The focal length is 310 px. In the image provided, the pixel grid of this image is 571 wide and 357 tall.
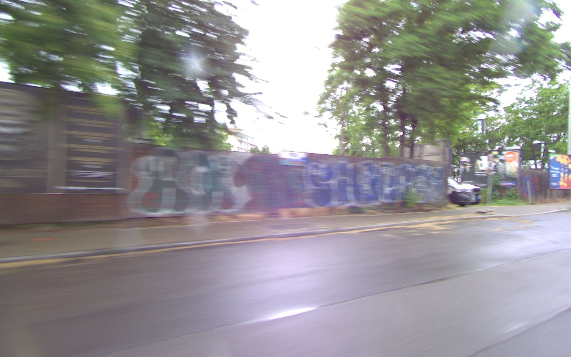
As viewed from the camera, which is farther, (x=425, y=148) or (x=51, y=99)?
(x=425, y=148)

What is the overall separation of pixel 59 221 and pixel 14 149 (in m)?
1.94

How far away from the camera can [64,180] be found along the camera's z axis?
8.10 meters

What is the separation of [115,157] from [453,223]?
10.2 metres

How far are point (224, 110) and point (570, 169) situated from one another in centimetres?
2921

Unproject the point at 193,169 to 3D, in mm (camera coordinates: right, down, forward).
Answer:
(-2910, -282, 9722)

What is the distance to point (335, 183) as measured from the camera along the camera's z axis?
12.6m

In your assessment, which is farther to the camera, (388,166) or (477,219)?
(388,166)

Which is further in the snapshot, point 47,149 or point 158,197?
point 158,197

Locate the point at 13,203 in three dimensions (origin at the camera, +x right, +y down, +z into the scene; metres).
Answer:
(-6.65, 0.59, 7.60)

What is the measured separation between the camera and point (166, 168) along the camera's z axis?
30.6ft

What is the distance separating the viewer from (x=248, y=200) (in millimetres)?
10676

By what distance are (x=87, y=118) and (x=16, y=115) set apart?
1.45m

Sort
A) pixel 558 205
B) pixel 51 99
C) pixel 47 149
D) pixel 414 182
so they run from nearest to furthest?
pixel 51 99
pixel 47 149
pixel 414 182
pixel 558 205

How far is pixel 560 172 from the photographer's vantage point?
2372 cm

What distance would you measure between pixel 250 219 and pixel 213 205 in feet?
5.46

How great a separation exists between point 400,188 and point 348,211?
427cm

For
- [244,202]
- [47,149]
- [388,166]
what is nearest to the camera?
[47,149]

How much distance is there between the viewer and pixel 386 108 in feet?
46.9

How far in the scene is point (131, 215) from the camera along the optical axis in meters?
8.87

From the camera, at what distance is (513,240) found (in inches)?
285

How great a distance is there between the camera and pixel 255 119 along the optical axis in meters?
10.9

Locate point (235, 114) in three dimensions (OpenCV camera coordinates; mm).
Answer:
(-1697, -2074, 10393)
